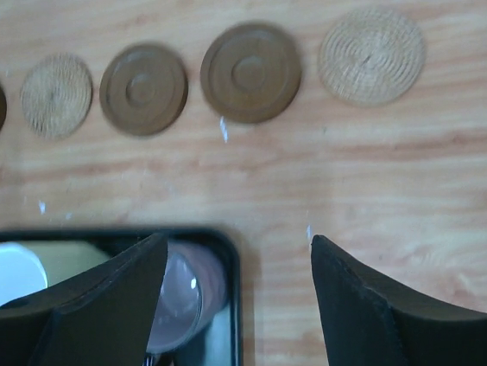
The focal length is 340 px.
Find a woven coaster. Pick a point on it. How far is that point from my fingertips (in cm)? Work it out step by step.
Where the fingertips would meet: pixel (237, 244), depth ≈ 14.9 cm
Woven coaster: pixel (372, 53), depth ≈ 32.9 cm
Forward = object depth - fingertip depth = 32.9 - 14.9 = 18.0 cm
Right of the fingertips ≈ 12.5 cm
Down from the fingertips ≈ -16.4 cm
Straight-line distance = √(forward² + right² + down²) = √(18.0² + 12.5² + (-16.4)²) = 27.4 cm
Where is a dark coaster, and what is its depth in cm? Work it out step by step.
Location: (251, 70)
Edge pixels: (203, 89), (299, 57)
Span in pixels = √((299 - 203)² + (89 - 57)²) = 101 px
True span ≈ 10.7 cm
Distance from the camera = focal length × true span / span in pixels = 340 × 10.7 / 101 = 36.0 cm
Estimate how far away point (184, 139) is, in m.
0.38
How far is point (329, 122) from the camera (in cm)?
34.0
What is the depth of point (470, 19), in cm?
31.5
